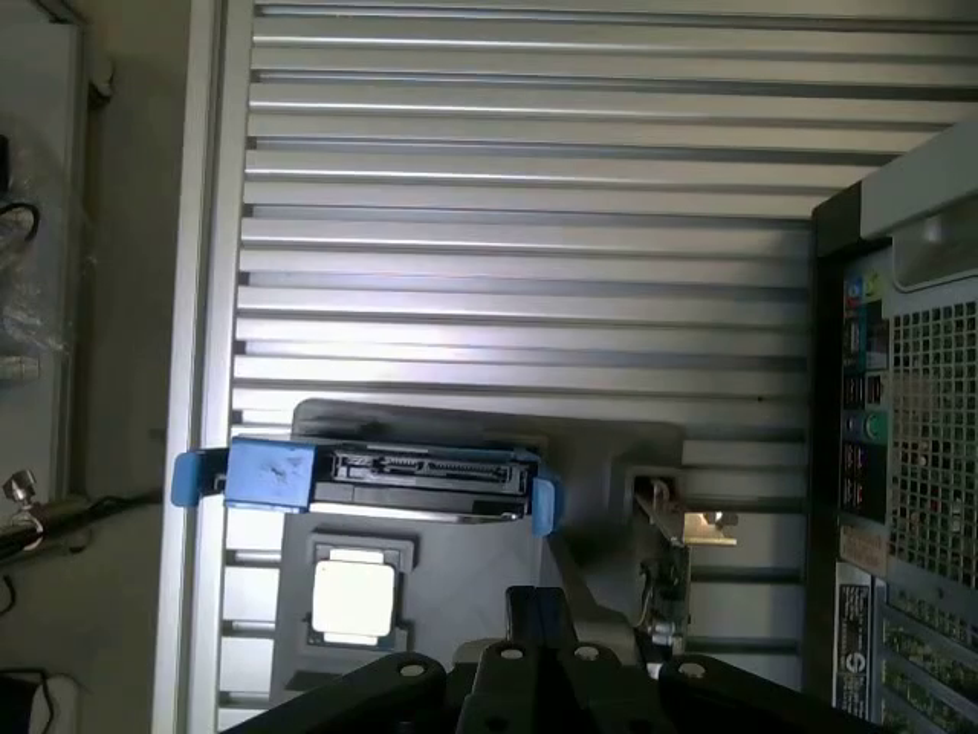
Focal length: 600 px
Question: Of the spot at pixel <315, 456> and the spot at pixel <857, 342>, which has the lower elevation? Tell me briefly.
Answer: The one that's lower is the spot at pixel <857, 342>.

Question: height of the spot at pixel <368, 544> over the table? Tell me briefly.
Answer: The spot at pixel <368, 544> is 0.019 m above the table.

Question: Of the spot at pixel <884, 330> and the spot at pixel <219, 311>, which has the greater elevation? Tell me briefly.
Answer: The one that's higher is the spot at pixel <884, 330>.

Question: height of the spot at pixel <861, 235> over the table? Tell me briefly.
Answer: Measured up from the table, the spot at pixel <861, 235> is at 0.059 m.

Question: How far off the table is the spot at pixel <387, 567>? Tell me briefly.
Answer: The spot at pixel <387, 567> is 0.021 m above the table.

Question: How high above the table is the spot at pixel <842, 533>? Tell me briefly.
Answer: Relative to the table, the height of the spot at pixel <842, 533> is 0.025 m.

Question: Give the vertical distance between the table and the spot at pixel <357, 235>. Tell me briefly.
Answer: The spot at pixel <357, 235> is 0.000 m above the table.

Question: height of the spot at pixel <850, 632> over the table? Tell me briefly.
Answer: Measured up from the table, the spot at pixel <850, 632> is at 0.021 m.

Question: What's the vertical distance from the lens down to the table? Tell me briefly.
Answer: The camera is 0.344 m above the table.

